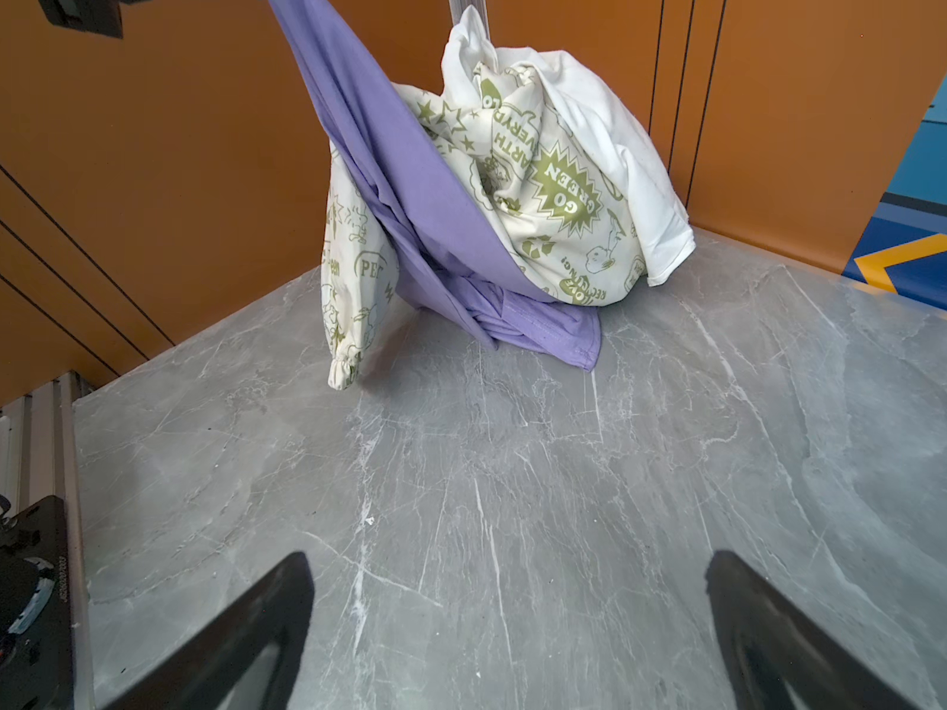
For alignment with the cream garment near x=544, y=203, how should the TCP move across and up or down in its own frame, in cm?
3.4 cm right, 3.4 cm up
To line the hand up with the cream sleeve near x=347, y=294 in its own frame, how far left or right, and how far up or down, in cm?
13.1 cm left, 2.9 cm down
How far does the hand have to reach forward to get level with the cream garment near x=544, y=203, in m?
0.292 m
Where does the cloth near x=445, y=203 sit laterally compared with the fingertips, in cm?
4.7 cm left
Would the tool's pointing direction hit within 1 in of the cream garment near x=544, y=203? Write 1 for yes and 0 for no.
0
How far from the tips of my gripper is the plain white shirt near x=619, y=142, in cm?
34.4 cm
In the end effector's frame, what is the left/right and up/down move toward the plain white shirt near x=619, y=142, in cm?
10.0 cm right, 7.8 cm up
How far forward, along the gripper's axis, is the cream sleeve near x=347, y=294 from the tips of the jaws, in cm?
25.4 cm
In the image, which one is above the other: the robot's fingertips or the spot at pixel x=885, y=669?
the robot's fingertips
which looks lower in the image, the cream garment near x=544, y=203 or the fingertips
the fingertips
